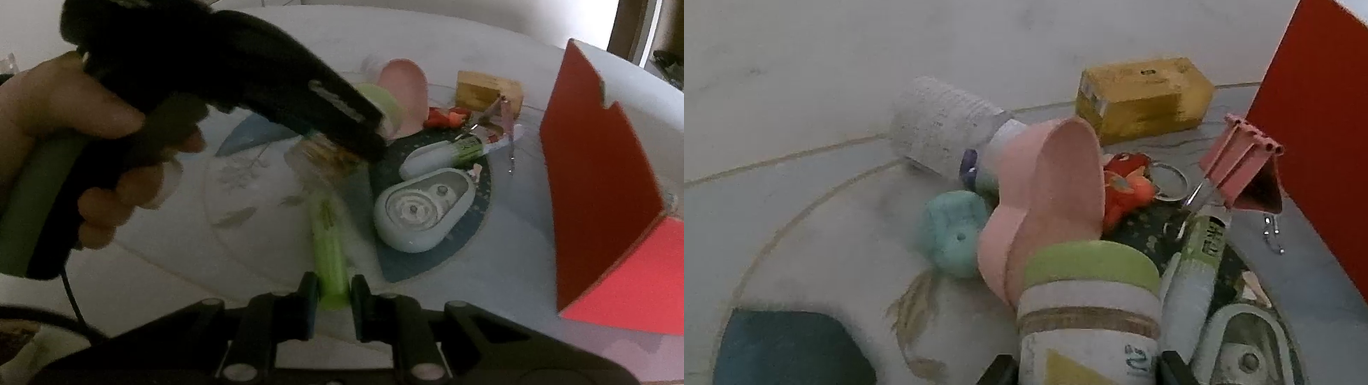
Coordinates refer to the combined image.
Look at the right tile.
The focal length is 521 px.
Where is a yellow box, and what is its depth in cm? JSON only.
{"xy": [1145, 104], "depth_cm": 24.8}
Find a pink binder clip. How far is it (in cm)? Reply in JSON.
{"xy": [1246, 163], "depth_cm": 20.3}
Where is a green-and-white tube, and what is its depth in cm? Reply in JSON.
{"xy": [1197, 275], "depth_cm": 20.3}
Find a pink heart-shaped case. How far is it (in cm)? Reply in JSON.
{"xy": [1051, 202], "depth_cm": 17.6}
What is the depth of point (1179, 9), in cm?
38.2
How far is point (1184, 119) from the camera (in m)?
0.27
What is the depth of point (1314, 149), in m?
0.24
